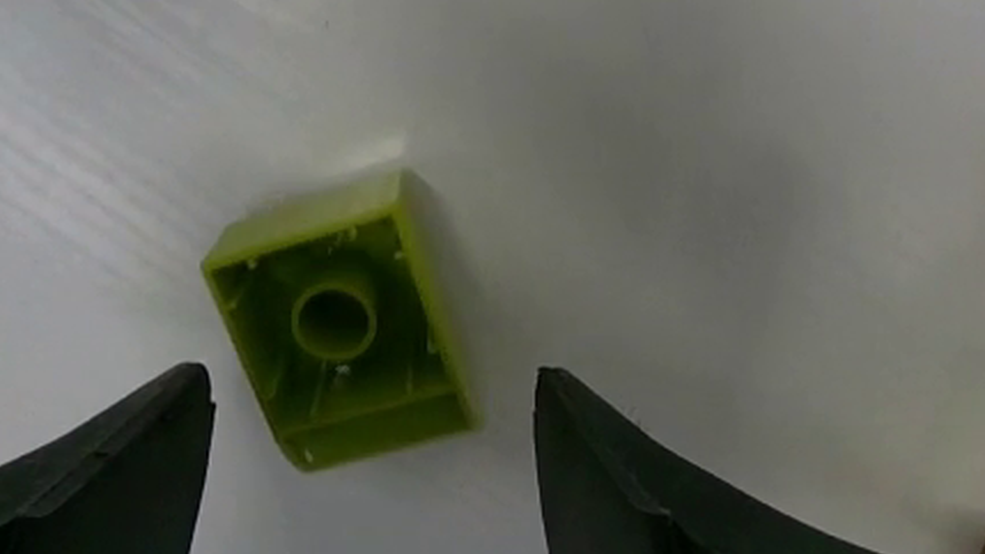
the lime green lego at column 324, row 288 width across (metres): 0.032
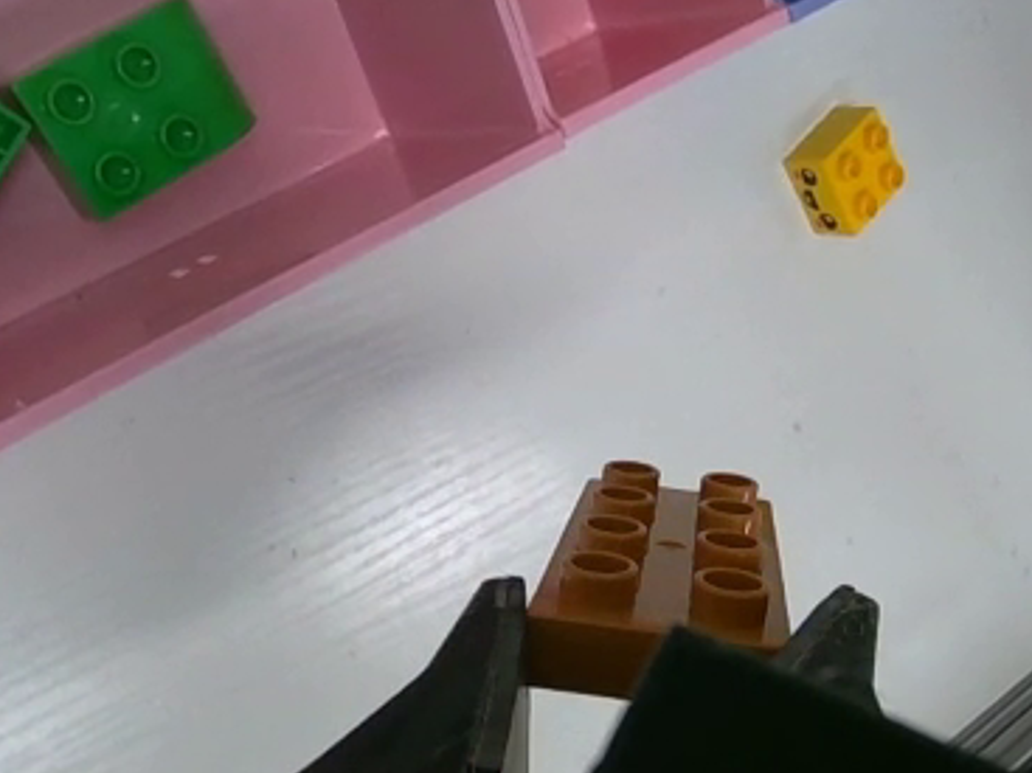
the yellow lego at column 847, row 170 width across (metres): 0.039
